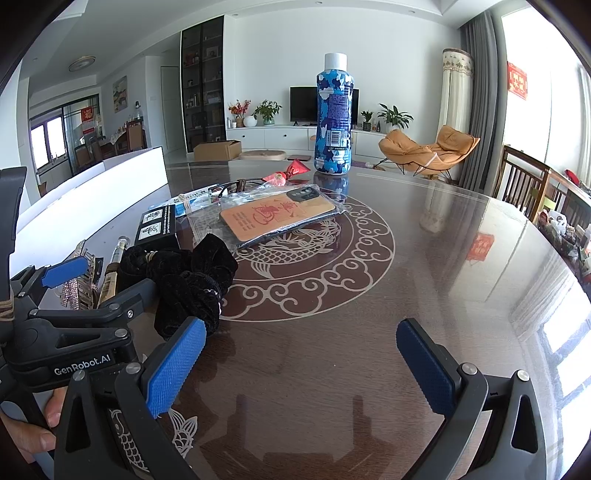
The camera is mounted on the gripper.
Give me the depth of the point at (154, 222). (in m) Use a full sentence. Seen from the camera, the point at (154, 222) lies at a depth of 0.281 m.
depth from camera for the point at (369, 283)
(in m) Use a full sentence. Relative to the camera, the point at (369, 283) sits at a depth of 0.246 m.
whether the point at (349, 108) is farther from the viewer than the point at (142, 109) no
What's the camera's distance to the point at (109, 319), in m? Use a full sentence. The point at (109, 319) sits 0.087 m from the camera.
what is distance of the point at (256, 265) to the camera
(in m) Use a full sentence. The z-distance from the camera to the point at (256, 265) is 0.270 m.
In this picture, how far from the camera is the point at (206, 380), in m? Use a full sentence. The point at (206, 380) lies at roughly 0.152 m from the camera.
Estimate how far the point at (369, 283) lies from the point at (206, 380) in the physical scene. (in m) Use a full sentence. The vector from the point at (206, 380) to the point at (369, 283) has a length of 0.192 m.
